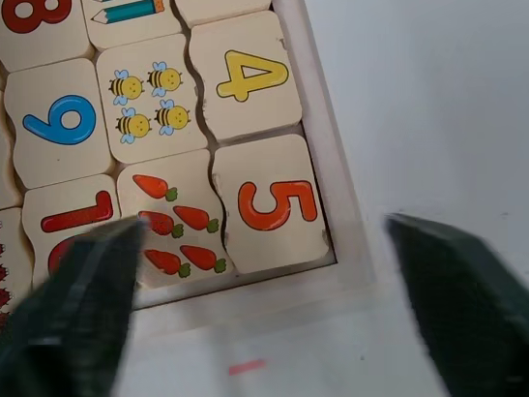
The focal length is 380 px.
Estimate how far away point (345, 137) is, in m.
0.11
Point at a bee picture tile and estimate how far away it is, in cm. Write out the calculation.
Position in the image: (148, 91)
Edges: (138, 44), (161, 157)
Apparent span = √((161 − 138)² + (157 − 44)²) = 115 px
Physical span ≈ 3.5 cm
Depth = focal length × physical span ÷ apparent span = 380 × 3.5 ÷ 115 = 11.6 cm
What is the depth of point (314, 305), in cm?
10.9
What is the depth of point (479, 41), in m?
0.11
